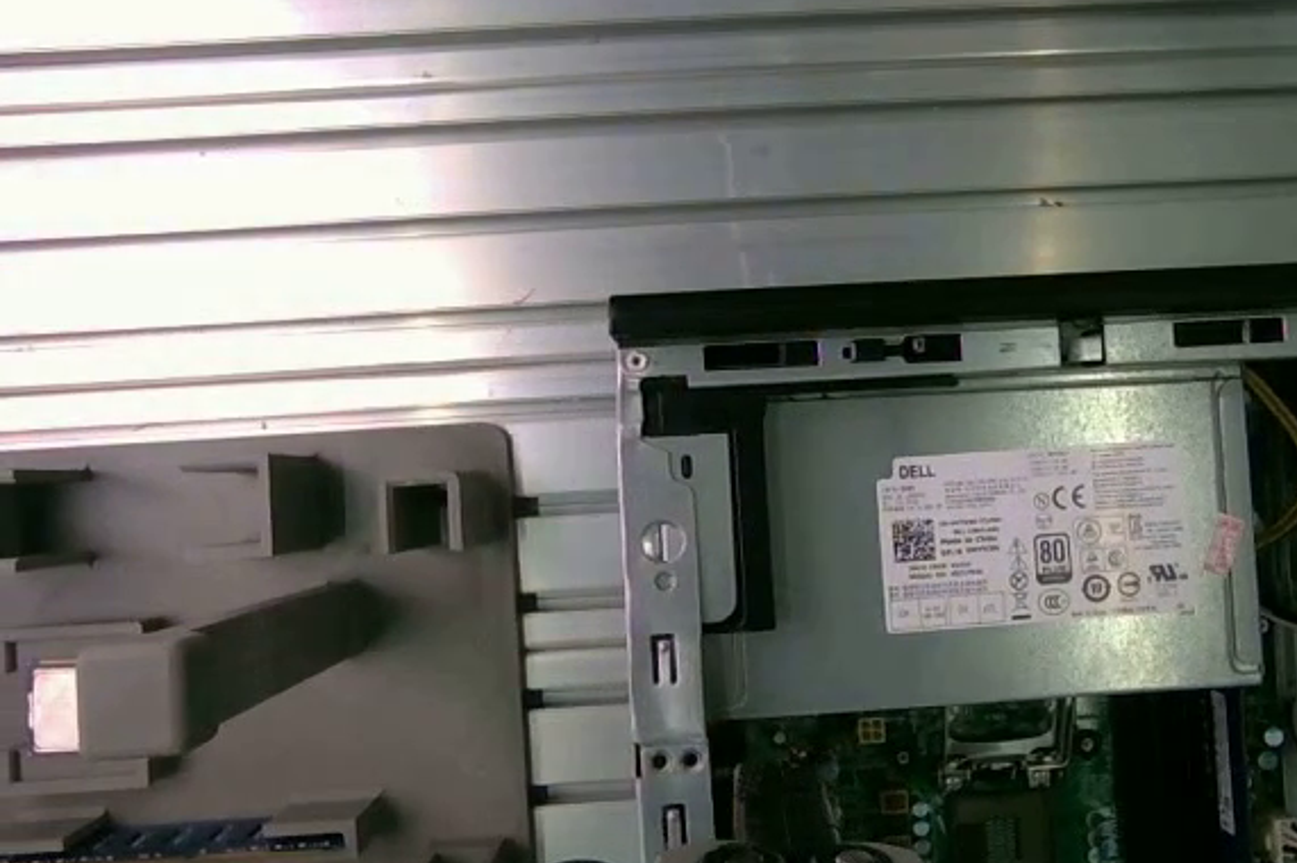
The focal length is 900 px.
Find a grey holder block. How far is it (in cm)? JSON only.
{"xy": [300, 512], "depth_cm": 34.8}
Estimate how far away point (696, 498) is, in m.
0.205
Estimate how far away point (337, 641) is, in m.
0.342
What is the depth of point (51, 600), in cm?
36.3
